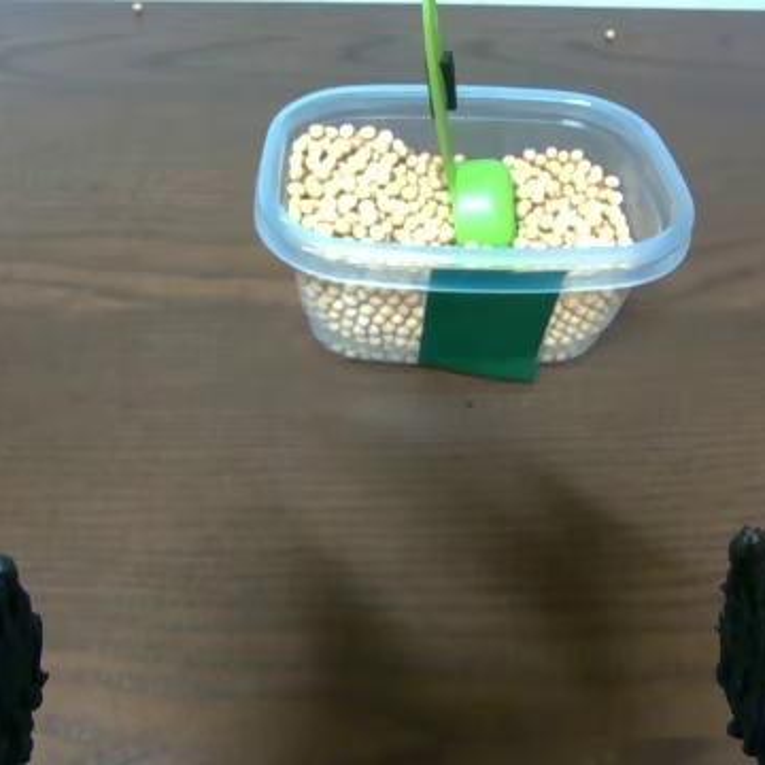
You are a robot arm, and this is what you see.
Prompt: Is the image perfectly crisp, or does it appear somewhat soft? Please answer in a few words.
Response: Somewhat soft

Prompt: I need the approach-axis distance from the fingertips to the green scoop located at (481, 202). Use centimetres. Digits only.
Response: 21.2

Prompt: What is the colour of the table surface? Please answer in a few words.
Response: Dark brown

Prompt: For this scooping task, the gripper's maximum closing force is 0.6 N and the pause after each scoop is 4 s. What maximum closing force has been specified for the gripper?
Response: The maximum closing force specified for the gripper is 0.6 N.

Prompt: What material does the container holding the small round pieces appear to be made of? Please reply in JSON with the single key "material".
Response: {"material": "plastic"}

